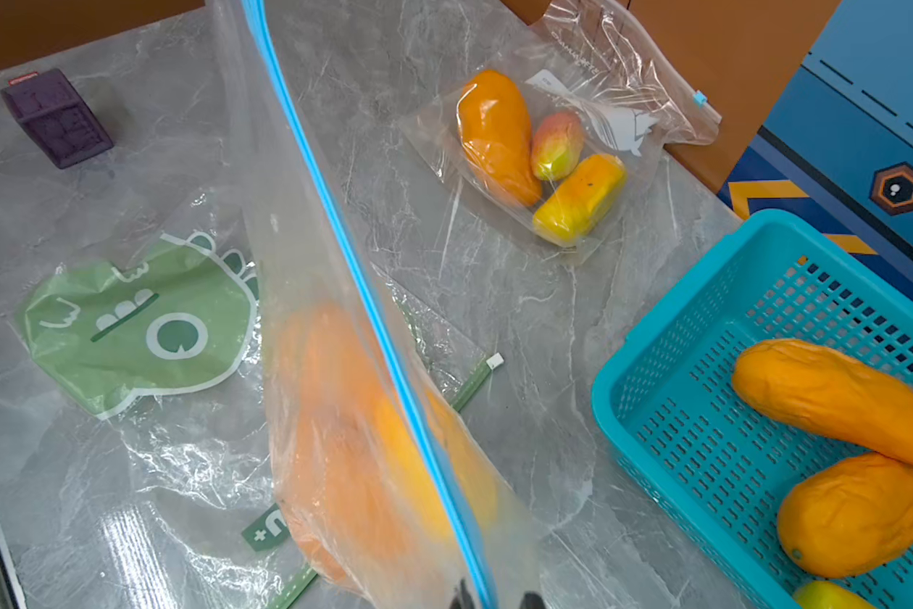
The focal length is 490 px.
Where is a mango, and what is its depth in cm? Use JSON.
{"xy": [559, 136], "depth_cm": 47.8}
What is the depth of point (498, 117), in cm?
49.6
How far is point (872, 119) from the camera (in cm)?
42.9
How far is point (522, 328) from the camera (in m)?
0.467
